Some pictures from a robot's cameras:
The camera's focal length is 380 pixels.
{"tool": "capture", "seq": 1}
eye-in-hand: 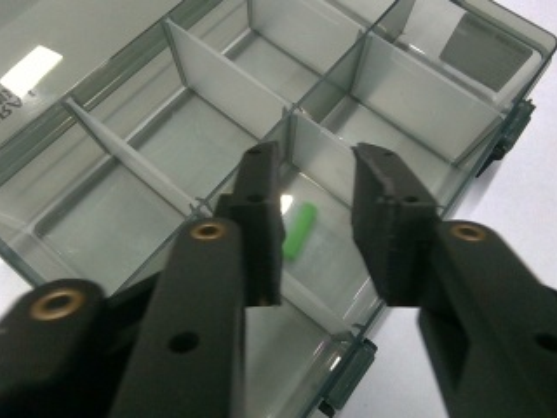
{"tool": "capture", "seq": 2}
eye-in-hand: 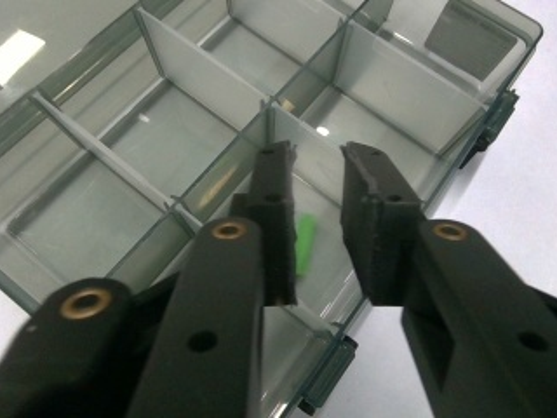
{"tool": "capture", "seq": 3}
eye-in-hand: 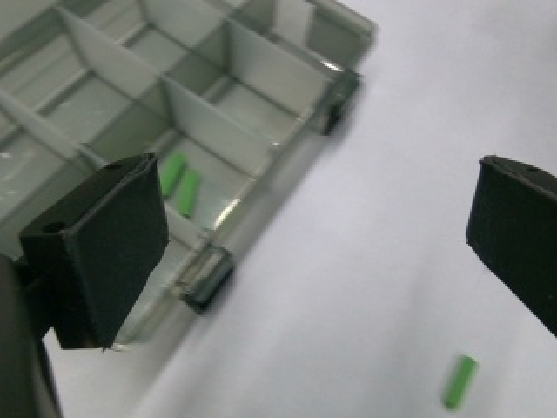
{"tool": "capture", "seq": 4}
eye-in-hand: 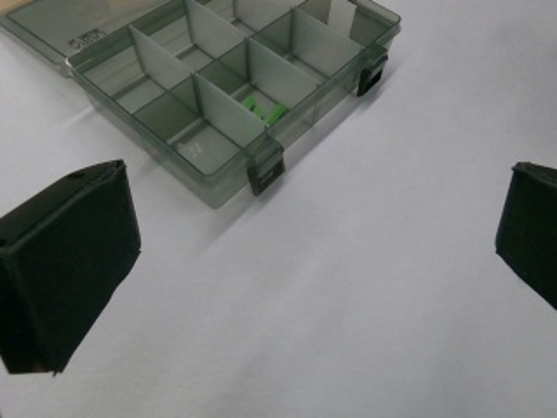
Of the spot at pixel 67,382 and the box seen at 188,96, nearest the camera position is the spot at pixel 67,382.
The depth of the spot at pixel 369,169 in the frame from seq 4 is 257 mm.
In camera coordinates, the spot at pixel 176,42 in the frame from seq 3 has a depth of 233 mm.
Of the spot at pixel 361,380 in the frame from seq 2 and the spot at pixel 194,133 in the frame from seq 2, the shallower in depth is the spot at pixel 361,380 in the frame from seq 2.
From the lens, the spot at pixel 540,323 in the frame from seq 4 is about 209 mm away.
